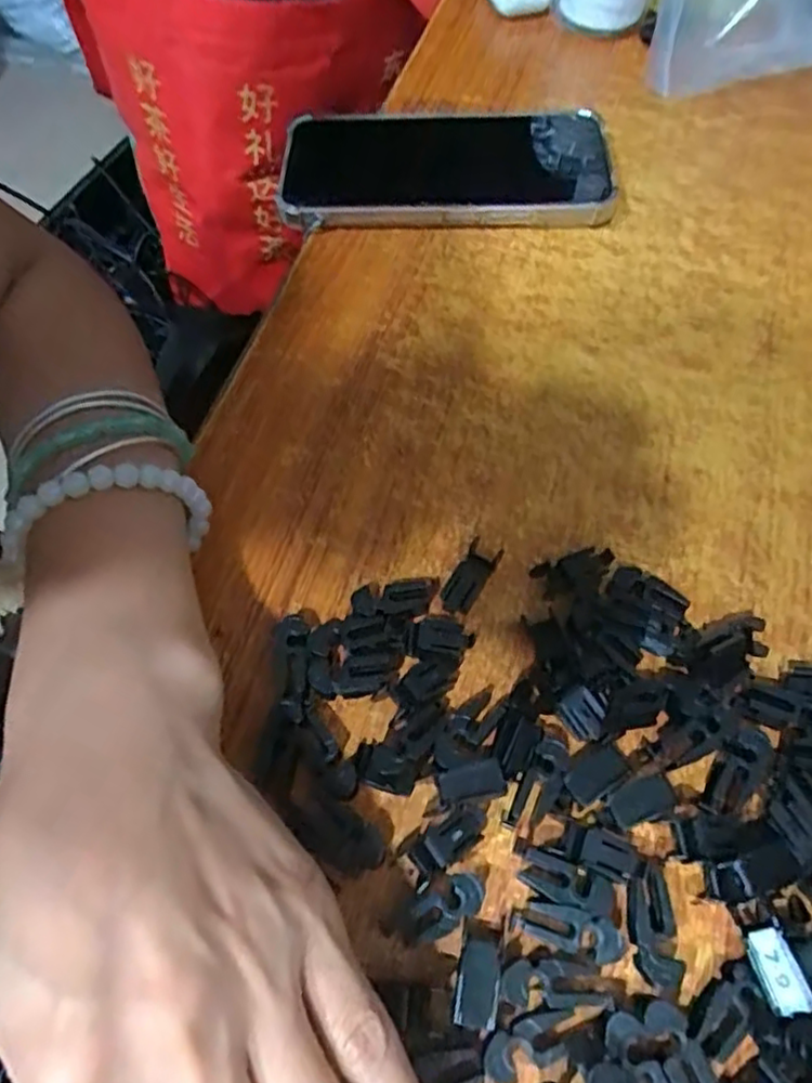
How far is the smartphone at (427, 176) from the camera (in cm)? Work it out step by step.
Edge pixels: (279, 174), (613, 170)
Actual size across the view ≈ 17.1 cm
Size in the image = √((613 - 279)² + (174 - 170)²) = 334 px
Focal length ≈ 680 px
Depth = focal length × actual size / size in the image = 680 × 17.1 / 334 = 34.8 cm
